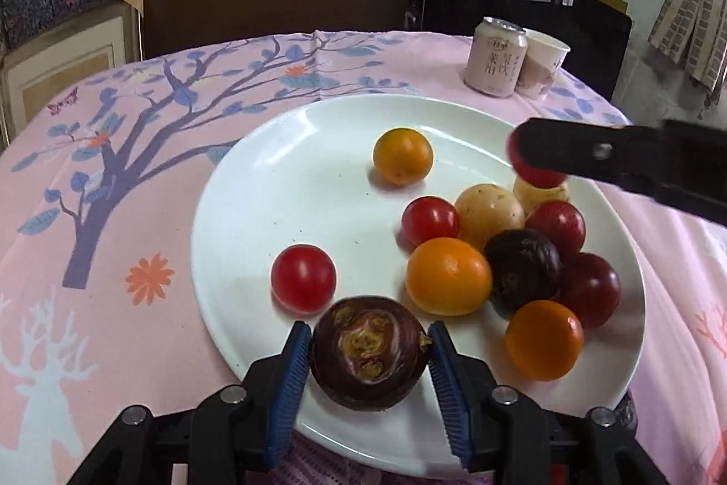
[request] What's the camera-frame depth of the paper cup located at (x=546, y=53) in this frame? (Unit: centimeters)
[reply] 32.8
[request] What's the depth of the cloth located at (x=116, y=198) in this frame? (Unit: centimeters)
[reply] 20.1
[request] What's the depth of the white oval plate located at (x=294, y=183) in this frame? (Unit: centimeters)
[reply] 20.7
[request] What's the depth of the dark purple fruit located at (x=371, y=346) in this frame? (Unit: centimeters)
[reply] 10.6
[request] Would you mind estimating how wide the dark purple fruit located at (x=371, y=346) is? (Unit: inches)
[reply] 1.5
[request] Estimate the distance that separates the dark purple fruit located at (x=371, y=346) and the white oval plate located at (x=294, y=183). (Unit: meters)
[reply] 0.133
